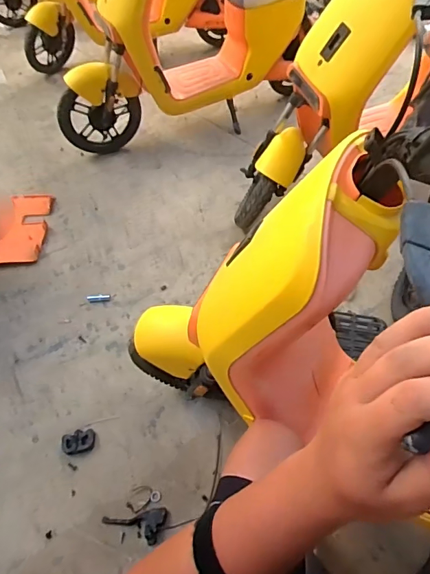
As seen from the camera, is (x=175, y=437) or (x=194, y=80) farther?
(x=194, y=80)

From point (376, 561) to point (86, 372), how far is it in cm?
89.5

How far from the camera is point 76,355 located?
1335 millimetres

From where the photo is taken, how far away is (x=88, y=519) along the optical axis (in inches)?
40.60

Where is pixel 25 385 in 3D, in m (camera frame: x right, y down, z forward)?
(-0.548, 0.287, 1.262)

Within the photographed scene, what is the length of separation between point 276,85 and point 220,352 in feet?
7.146

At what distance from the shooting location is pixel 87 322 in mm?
1420

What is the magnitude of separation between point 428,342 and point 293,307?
0.751 feet

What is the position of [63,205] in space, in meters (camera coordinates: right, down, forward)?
(-0.645, -0.347, 1.837)

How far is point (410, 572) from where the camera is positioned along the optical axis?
0.949 m

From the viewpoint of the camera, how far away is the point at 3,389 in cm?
125.9

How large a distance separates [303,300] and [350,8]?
111.8cm

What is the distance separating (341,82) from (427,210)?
112.0cm

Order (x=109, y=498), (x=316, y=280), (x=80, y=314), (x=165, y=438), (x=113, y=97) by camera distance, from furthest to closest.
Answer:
(x=113, y=97)
(x=80, y=314)
(x=165, y=438)
(x=109, y=498)
(x=316, y=280)

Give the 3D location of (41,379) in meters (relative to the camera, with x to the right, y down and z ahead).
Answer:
(-0.510, 0.271, 1.277)

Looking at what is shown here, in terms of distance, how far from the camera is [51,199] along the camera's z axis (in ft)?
6.180

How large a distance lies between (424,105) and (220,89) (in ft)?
5.980

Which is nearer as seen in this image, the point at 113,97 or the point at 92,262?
the point at 92,262

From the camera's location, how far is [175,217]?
176.9 centimetres

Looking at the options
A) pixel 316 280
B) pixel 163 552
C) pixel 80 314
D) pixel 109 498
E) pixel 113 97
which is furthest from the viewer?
pixel 113 97

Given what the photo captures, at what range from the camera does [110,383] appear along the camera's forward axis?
125.9cm

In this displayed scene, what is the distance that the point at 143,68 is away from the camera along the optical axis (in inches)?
72.03

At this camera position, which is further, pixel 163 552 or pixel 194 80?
pixel 194 80
